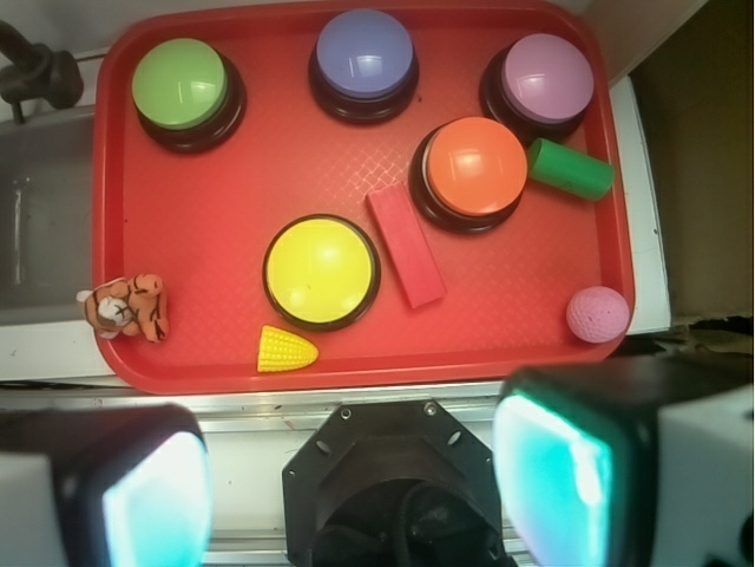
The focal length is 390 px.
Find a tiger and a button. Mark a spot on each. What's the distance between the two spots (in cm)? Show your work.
Tiger: at (127, 307), depth ≈ 26.1 cm
Button: at (474, 168), depth ≈ 26.2 cm
Difference across the image ≈ 25.5 cm
Depth difference = 26.2 - 26.1 = 0.1 cm
Distance = sqrt(difference across the image^2 + depth difference^2) = sqrt(25.5^2 + 0.1^2) = 25.5 cm
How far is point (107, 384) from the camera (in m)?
0.292
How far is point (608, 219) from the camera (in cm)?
28.6
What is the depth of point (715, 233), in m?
0.260
